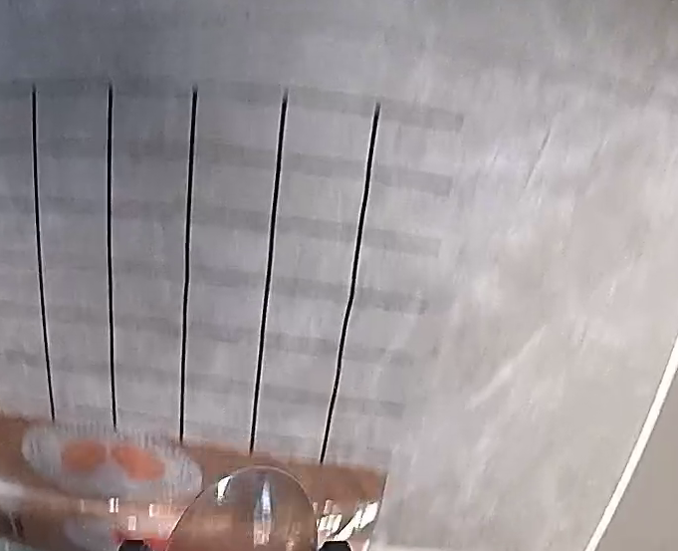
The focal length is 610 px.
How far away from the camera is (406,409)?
0.322m

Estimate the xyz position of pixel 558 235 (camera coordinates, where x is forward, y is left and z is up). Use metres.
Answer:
(0.288, -0.107, 0.023)

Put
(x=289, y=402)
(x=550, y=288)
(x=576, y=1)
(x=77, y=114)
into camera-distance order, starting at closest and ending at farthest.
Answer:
(x=576, y=1), (x=77, y=114), (x=550, y=288), (x=289, y=402)

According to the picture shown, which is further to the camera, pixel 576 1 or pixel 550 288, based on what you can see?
pixel 550 288

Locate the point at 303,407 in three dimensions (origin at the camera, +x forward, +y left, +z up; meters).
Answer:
(0.323, 0.019, -0.070)

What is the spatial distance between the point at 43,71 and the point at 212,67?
84mm

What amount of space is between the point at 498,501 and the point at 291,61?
0.266m

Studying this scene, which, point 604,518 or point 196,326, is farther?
point 604,518

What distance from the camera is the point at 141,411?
1.071 feet

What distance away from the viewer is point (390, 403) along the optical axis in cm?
32.1

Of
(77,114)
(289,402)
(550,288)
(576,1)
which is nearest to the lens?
(576,1)

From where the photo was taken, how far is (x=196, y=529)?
0.117 metres

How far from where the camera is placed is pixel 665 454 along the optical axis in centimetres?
29.7

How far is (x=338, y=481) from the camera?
33.8cm

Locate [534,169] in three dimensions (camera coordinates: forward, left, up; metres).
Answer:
(0.278, -0.092, 0.052)

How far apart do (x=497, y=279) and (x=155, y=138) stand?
0.577 ft

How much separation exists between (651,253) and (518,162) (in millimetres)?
86

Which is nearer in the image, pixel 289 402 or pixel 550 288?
pixel 550 288

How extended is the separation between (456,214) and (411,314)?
55 millimetres

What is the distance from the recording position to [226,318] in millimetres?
307

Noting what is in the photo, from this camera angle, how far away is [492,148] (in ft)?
0.907

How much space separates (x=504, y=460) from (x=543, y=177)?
0.159m

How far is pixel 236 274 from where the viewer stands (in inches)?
11.79
